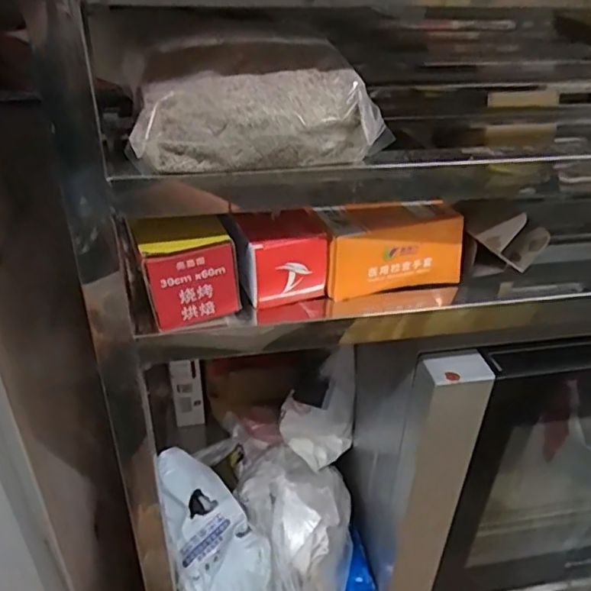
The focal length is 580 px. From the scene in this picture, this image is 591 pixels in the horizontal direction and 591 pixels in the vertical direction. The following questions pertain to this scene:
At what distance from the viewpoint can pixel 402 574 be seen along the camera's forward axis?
75.0cm

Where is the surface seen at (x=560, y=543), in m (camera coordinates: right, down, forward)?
(0.395, 0.370, 0.870)

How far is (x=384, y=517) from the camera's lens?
0.775 m

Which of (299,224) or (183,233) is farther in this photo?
(299,224)

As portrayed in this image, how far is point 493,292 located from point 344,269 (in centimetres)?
15.8

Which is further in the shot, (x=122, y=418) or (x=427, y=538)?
(x=427, y=538)

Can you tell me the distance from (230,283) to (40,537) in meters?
0.428

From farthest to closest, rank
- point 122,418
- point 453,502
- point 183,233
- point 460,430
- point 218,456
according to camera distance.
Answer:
point 218,456 → point 453,502 → point 460,430 → point 122,418 → point 183,233

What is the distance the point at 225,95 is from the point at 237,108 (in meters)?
0.018

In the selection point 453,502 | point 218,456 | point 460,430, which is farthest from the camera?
point 218,456

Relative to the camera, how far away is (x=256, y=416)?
3.333 feet

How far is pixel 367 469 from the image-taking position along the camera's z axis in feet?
2.723

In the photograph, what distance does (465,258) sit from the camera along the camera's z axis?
1.724ft

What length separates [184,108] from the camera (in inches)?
14.71

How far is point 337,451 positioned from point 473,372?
0.340 meters

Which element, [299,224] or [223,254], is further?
[299,224]

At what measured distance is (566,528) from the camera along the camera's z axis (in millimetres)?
866

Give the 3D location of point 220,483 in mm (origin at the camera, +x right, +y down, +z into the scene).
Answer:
(-100, 250, 774)

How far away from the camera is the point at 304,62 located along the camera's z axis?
405 mm

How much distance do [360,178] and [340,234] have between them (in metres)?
0.060

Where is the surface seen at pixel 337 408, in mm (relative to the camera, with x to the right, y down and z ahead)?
(60, 161, 828)

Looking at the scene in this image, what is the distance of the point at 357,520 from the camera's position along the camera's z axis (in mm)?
831
